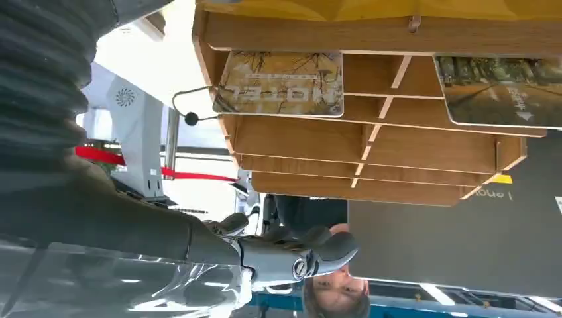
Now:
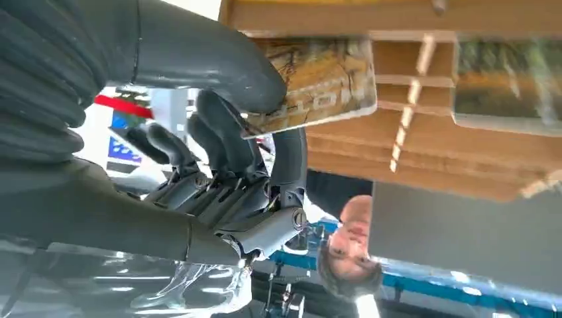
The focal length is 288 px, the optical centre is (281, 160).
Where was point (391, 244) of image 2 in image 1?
[369, 261]
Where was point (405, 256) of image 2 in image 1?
[384, 271]
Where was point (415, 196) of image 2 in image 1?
[386, 213]
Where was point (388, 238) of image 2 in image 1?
[366, 255]
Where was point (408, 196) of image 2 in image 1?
[380, 214]
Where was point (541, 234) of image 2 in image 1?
[499, 237]
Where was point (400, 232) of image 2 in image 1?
[376, 249]
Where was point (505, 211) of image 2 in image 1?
[466, 219]
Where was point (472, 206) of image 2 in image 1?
[437, 218]
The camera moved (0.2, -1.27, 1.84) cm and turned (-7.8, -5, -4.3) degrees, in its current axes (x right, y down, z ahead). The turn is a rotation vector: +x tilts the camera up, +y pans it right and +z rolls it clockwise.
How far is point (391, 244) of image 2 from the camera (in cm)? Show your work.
Same point in image 1: (369, 261)
Lens distortion: small
Corrected for the turn = (369, 261) rotated by (7.8, 5, 4.3) degrees = (387, 228)
Parallax in y = 228 − 244 = -16 px
Pixels from centre = 228 − 160 = 68 px
Depth = (focal length × move down − pixels from centre × move ahead) / parallax = (288 × (-1.27) − 68 × 1.84) / (-16) = (-365.76 − 125.12) / (-16) = -490.88 / (-16) = 30.7 cm
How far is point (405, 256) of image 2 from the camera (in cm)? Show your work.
Same point in image 1: (384, 271)
Lens distortion: small
Corrected for the turn = (384, 271) rotated by (7.8, 5, 4.3) degrees = (401, 239)
Parallax in y = 239 − 256 = -17 px
Pixels from centre = 239 − 160 = 79 px
Depth = (focal length × move down − pixels from centre × move ahead) / parallax = (288 × (-1.27) − 79 × 1.84) / (-17) = (-365.76 − 145.36) / (-17) = -511.12 / (-17) = 30.1 cm
